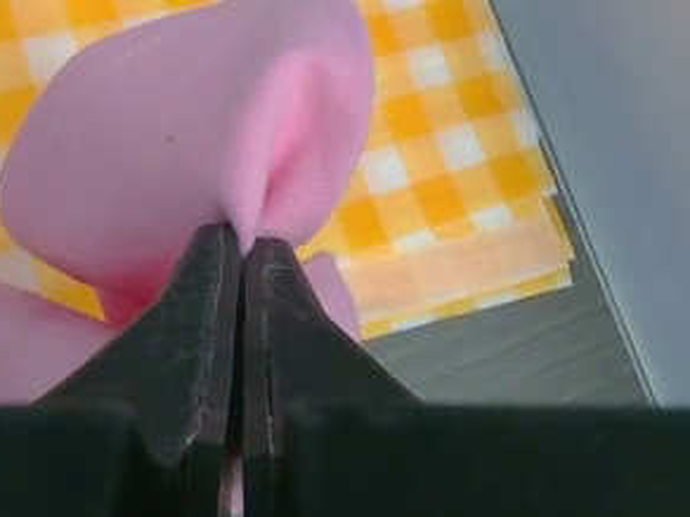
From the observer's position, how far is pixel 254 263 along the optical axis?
0.13 m

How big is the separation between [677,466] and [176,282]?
0.289 feet

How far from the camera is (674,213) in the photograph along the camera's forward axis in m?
0.56

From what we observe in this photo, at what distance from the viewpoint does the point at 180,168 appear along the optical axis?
0.15 m

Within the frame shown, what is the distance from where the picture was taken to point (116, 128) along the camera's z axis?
0.558 feet

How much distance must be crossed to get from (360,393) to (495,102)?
19.02 inches

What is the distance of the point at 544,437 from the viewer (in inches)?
1.42

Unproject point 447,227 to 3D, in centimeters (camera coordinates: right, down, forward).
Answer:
(5.5, -1.8, 51.8)

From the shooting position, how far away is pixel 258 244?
0.14 m

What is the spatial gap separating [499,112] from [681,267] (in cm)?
14.0

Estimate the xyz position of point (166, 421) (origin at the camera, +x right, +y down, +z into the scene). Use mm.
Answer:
(-15, 13, 76)

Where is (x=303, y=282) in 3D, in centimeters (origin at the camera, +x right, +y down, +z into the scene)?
(-0.6, 0.3, 12.1)

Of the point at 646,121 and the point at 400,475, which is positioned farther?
the point at 646,121

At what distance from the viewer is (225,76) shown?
0.511ft

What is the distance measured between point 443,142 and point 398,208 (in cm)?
5.2

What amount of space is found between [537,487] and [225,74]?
13.0 cm

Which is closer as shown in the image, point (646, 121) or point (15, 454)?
point (15, 454)

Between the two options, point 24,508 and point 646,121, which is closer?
point 24,508

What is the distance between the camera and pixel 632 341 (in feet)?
1.86

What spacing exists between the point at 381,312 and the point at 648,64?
21.2 cm

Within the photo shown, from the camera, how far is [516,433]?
36 mm
